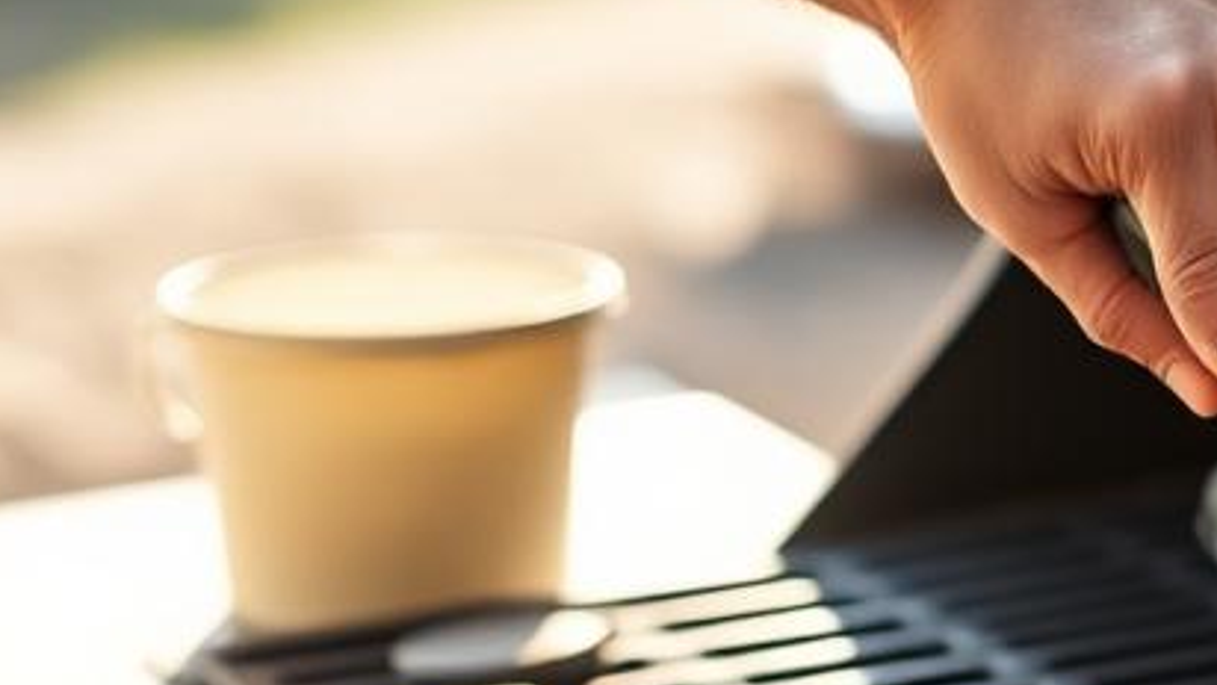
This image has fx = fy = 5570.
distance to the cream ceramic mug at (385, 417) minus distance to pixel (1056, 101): 0.2 m
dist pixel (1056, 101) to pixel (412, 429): 0.3 m
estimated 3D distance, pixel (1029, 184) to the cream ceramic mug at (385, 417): 0.3 m
